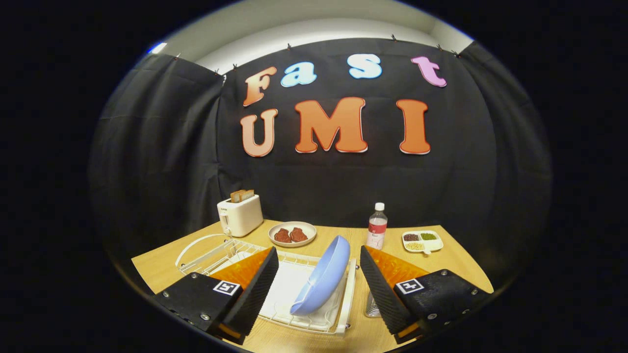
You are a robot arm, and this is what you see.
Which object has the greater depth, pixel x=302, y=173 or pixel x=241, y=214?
Of the pair pixel x=302, y=173 and pixel x=241, y=214, the one farther out is pixel x=302, y=173.
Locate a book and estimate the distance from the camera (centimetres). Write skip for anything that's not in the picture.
skip
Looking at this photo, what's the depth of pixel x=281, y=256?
The z-distance from the camera to pixel x=281, y=256 is 45.0 cm.
